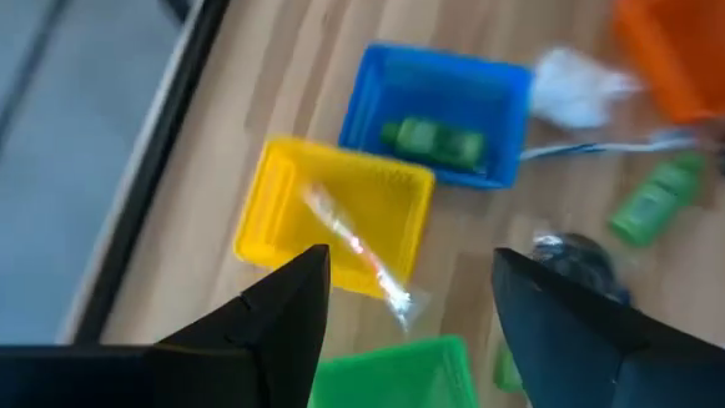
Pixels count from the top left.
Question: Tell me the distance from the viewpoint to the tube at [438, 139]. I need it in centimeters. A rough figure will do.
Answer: ~38 cm.

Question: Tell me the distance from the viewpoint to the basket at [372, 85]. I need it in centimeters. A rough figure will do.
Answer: ~41 cm.

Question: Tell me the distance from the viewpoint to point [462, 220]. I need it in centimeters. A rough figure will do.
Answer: ~40 cm.

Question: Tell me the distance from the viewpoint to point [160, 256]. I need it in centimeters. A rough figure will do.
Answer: ~43 cm.

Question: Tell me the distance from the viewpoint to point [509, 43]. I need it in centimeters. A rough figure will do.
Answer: ~44 cm.

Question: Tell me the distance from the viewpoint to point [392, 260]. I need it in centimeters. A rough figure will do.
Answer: ~39 cm.

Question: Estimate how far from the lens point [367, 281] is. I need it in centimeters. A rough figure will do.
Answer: ~35 cm.

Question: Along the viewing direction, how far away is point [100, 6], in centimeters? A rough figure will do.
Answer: ~150 cm.

